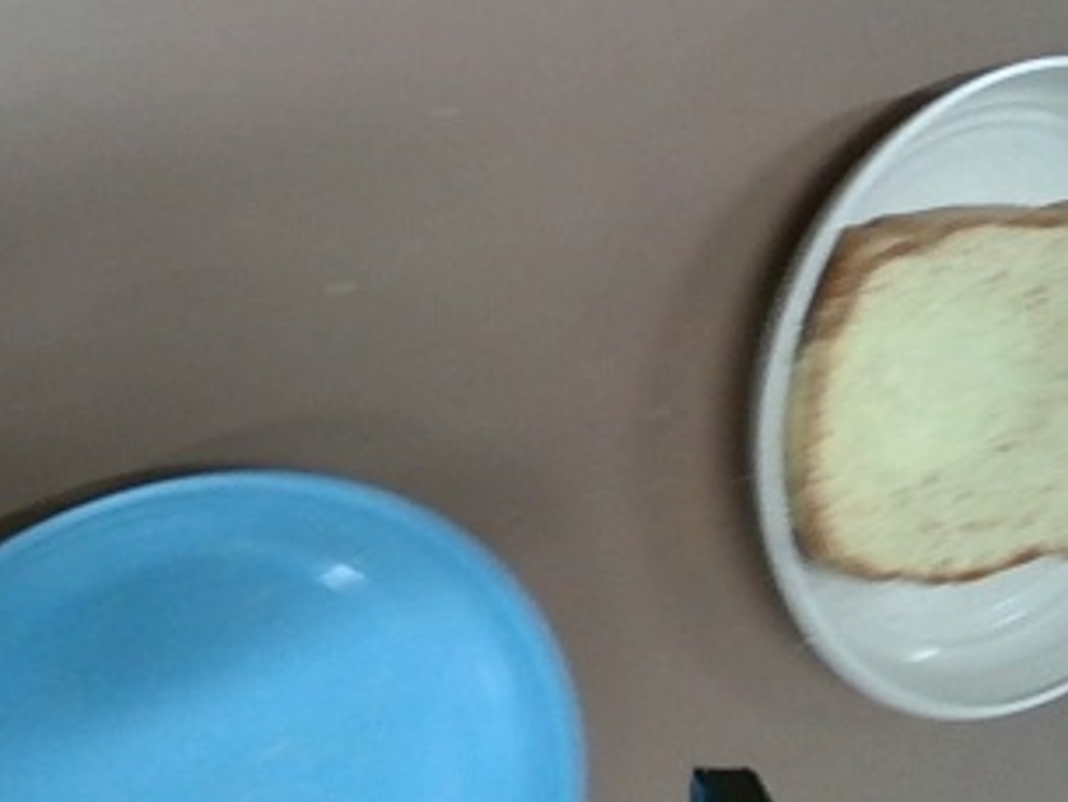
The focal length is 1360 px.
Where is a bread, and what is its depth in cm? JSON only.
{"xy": [978, 365], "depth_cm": 39.4}
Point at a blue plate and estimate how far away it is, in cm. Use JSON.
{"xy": [232, 758], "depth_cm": 34.5}
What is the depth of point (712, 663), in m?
0.404
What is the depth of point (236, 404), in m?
0.336
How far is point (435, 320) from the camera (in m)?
0.352
